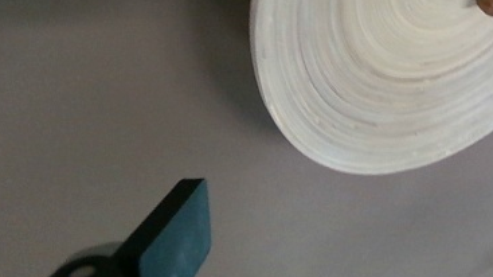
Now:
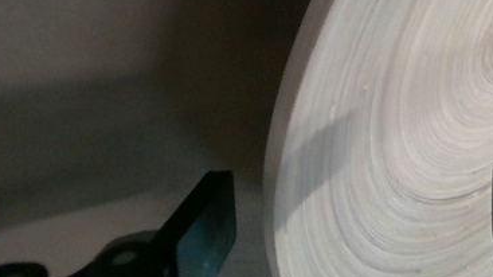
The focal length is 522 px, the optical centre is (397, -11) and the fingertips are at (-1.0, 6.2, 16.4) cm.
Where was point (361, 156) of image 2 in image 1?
[324, 27]
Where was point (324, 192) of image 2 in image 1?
[294, 45]
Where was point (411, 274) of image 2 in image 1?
[368, 125]
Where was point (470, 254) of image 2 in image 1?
[420, 124]
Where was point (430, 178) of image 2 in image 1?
[384, 59]
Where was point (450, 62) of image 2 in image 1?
out of view
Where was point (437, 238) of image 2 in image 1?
[392, 105]
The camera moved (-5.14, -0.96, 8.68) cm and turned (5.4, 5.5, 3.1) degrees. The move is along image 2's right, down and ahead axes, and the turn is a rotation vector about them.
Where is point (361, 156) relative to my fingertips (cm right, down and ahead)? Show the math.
Match in image 1: (324, 27)
Lens distortion: small
With the camera's turn undone = (324, 27) rotated by (-5.4, -5.5, -3.1) degrees = (274, 84)
Disparity in x = 274 - 361 = -87 px
Pixels from centre = 274 - 397 = -123 px
Depth = (focal length * move right - pixels from centre * move ahead) / disparity = (522 * (-5.14) - (-123) * 8.68) / (-87) = (-2683.08 - (-1067.64)) / (-87) = -1615.44 / (-87) = 18.6 cm
Right of the camera = (x - centre x) * depth / focal length = (361 - 397) * 18.6 / 522 = -1.3 cm
Down from the camera = (y - centre y) * depth / focal length = (156 - (-11)) * 18.6 / 522 = 6.0 cm
Offset = (right, down, depth) - fingertips = (-1.3, 6.0, 18.6) - (-1.0, 6.2, 16.4) = (-0.3, -0.2, 2.2) cm
Between the fingers? no
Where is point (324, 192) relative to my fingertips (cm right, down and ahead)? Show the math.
Match in image 1: (294, 45)
Lens distortion: small
With the camera's turn undone = (294, 45) rotated by (-5.4, -5.5, -3.1) degrees = (243, 105)
Disparity in y = 105 - 192 = -87 px
Pixels from centre = 105 - (-11) = 116 px
Depth = (focal length * move down - pixels from centre * move ahead) / disparity = (522 * (-0.96) - 116 * 8.68) / (-87) = (-501.12 - 1006.88) / (-87) = -1508 / (-87) = 17.3 cm
Right of the camera = (x - centre x) * depth / focal length = (324 - 397) * 17.3 / 522 = -2.4 cm
Down from the camera = (y - centre y) * depth / focal length = (192 - (-11)) * 17.3 / 522 = 6.7 cm
Offset = (right, down, depth) - fingertips = (-2.4, 6.7, 17.3) - (-1.0, 6.2, 16.4) = (-1.4, 0.5, 0.9) cm
Between the fingers? maybe
